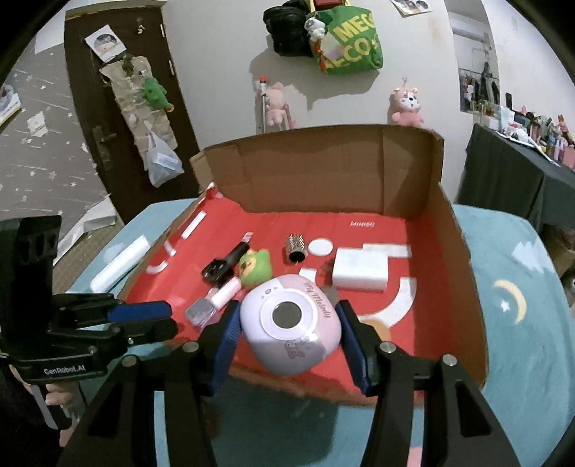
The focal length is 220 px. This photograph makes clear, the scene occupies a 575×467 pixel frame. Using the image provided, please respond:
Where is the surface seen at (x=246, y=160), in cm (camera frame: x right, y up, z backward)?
(-6.5, 13.8, -32.1)

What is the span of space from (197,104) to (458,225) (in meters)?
1.63

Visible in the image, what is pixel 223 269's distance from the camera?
0.27 m

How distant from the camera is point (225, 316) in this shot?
10.1 centimetres

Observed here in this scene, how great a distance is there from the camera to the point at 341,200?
319 mm

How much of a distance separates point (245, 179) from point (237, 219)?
0.233 ft

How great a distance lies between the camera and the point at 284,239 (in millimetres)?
316

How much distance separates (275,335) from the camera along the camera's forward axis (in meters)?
0.09

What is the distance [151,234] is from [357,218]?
433mm

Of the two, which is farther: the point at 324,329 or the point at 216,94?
the point at 216,94

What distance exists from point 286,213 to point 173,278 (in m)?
0.21

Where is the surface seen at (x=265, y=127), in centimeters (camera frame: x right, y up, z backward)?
(-12.9, 71.1, -114.1)

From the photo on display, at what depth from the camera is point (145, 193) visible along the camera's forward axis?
105.7 cm

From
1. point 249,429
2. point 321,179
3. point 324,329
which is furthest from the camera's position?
point 321,179

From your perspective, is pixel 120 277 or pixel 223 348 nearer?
pixel 223 348

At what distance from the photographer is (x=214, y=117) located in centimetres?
124.8

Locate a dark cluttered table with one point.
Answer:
(518, 169)

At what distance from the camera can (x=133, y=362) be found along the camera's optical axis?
61mm

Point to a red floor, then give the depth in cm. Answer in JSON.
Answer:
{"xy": [445, 309], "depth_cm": 16.3}
